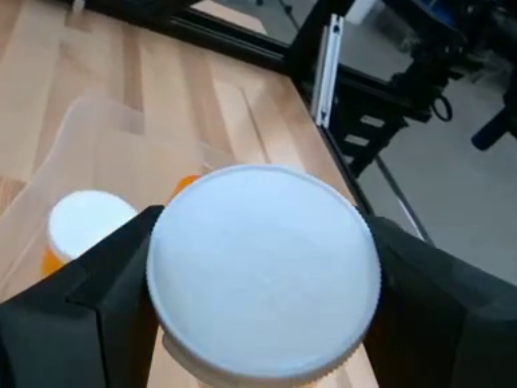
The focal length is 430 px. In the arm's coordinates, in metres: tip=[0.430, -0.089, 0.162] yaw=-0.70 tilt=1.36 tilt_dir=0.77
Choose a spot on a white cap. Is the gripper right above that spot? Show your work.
White cap: at (266, 270)
Spot straight below the gripper: (257, 227)
Offset right in the picture ≈ -0.004 m
Offset up in the picture ≈ -0.023 m
Picture right, in the arm's axes = (cos(yaw), sin(yaw)) = (cos(-0.70), sin(-0.70)) = (0.765, -0.644)
Picture up, in the arm's axes = (-sin(yaw), cos(yaw)) = (0.644, 0.765)
Move = offset right × picture right + offset up × picture up = -0.004 × (0.765, -0.644) + (-0.023) × (0.644, 0.765) = (-0.018, -0.015) m
New position = tip + move = (0.430, -0.089) + (-0.018, -0.015) = (0.412, -0.104) m
Distance to move = √((-0.018)² + (-0.015)²) = 0.023 m
Lined up (within 0.02 m)? 0.023 ≥ 0.02, so no
